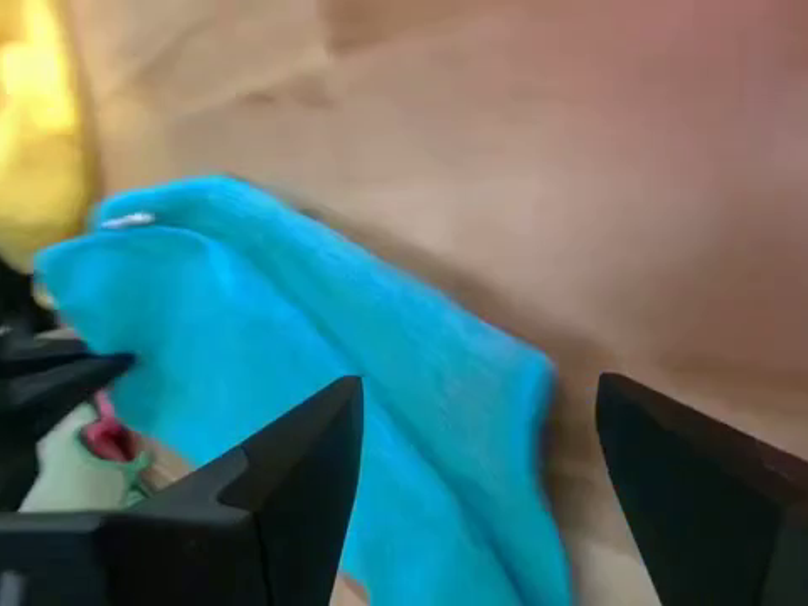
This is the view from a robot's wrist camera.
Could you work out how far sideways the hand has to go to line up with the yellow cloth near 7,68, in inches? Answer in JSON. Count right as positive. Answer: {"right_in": -10}
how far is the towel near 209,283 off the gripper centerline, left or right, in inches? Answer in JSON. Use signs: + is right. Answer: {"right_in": -4}
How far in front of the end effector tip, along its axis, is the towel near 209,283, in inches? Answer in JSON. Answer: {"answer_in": 5}
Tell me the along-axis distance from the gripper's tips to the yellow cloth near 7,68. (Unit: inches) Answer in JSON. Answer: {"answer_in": 10}
